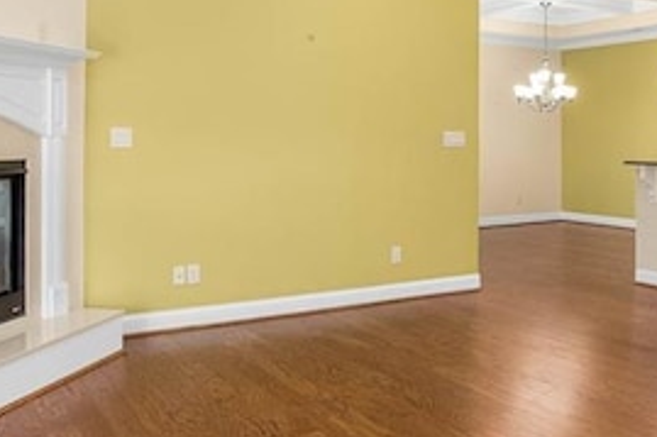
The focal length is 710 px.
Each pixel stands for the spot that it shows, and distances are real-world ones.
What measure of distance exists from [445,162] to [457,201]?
35 centimetres

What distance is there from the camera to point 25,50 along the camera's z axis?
12.9 ft

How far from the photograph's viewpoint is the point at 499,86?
10.2 m

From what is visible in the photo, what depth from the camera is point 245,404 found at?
11.9 ft

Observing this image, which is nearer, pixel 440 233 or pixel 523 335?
pixel 523 335

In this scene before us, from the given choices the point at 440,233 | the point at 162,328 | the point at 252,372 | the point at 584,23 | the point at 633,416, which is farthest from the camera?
the point at 584,23

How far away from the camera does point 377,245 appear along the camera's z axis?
18.4 ft

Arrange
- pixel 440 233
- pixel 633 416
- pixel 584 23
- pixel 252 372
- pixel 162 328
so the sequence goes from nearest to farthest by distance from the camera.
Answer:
1. pixel 633 416
2. pixel 252 372
3. pixel 162 328
4. pixel 440 233
5. pixel 584 23

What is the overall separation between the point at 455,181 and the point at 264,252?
5.66 ft

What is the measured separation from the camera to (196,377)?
13.3ft

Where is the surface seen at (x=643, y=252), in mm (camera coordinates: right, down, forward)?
(2840, 303, 6113)

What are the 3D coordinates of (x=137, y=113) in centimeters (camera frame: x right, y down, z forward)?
(-121, -71, 475)

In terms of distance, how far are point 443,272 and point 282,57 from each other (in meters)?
2.21

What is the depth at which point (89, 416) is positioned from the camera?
3.55 meters

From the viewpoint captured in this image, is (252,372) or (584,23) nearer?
(252,372)

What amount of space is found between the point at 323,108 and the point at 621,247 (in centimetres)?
468

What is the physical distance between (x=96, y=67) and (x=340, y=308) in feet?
7.93

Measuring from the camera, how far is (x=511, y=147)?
10.4 meters

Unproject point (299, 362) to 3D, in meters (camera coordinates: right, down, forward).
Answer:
(-0.14, 0.81, 4.23)

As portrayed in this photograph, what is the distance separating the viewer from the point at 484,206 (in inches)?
406

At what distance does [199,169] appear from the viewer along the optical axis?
4.94 meters

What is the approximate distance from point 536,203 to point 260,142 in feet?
22.3

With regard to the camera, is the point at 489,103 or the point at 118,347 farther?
the point at 489,103
